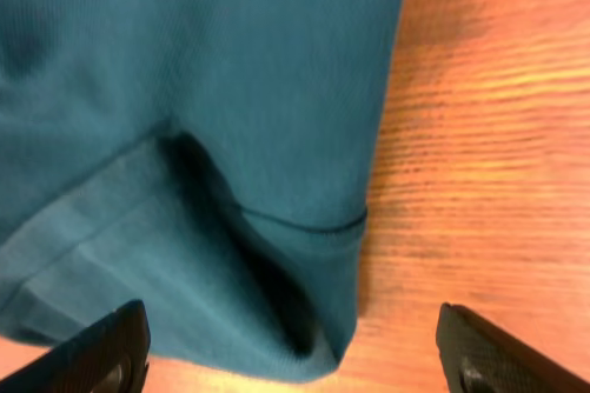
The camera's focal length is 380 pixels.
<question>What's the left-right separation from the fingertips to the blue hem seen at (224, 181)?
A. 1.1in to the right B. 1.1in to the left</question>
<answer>B</answer>
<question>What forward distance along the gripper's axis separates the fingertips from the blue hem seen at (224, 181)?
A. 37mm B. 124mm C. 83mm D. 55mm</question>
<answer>D</answer>
